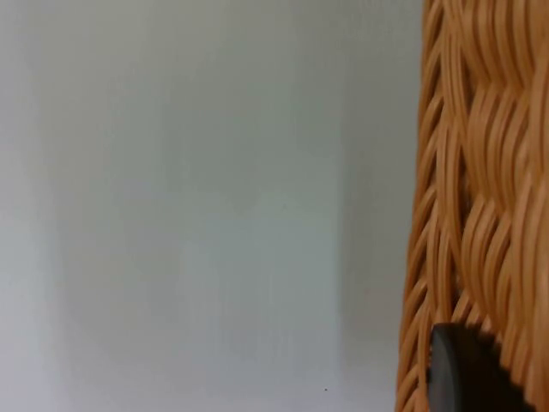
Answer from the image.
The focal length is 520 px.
Distance, the surface at (114, 318) to the surface at (389, 59)? 17.9 centimeters.
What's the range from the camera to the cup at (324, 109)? This photo doesn't show any cup.
What distance is the white table at (188, 206) from the camera at? 23.1 centimeters.
